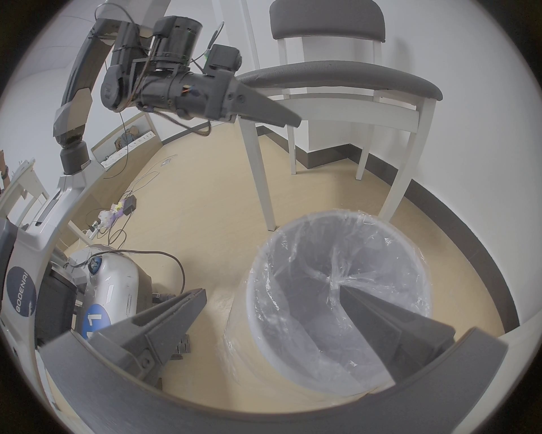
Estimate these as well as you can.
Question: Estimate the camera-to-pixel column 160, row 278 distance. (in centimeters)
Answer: 44.1 centimetres.

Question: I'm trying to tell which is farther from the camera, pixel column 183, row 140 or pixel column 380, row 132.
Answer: Pixel column 183, row 140.

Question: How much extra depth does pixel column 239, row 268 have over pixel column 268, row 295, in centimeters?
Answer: 28.2 centimetres.

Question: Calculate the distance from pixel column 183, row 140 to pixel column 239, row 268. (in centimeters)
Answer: 246.9 centimetres.

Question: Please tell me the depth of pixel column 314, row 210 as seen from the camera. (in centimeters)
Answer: 55.6 centimetres.

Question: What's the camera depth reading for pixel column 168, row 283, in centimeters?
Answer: 42.5 centimetres.

